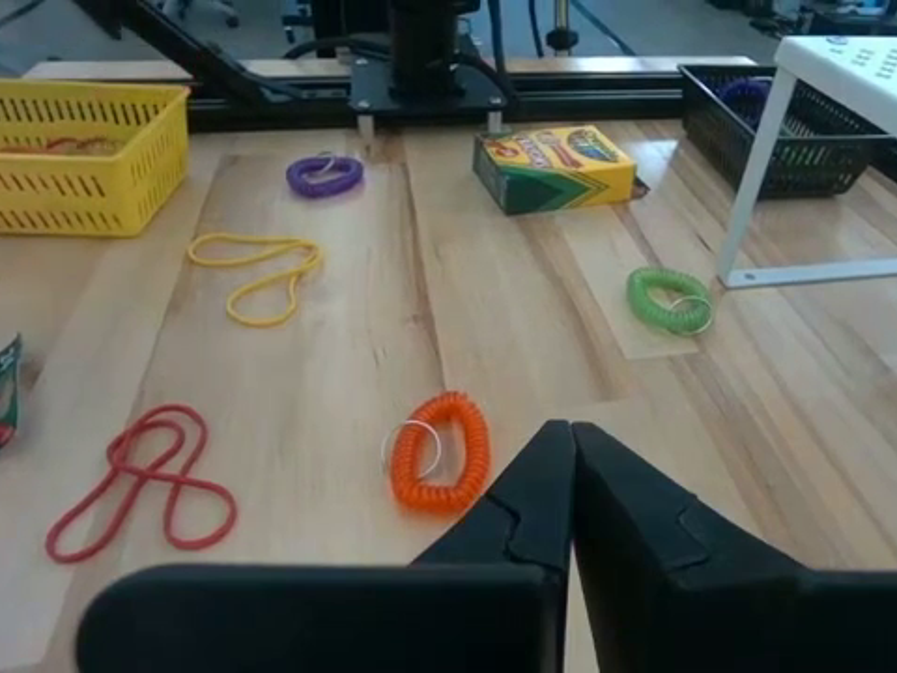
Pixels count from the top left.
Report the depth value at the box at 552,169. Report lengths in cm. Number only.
40.7
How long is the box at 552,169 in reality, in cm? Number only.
10.7
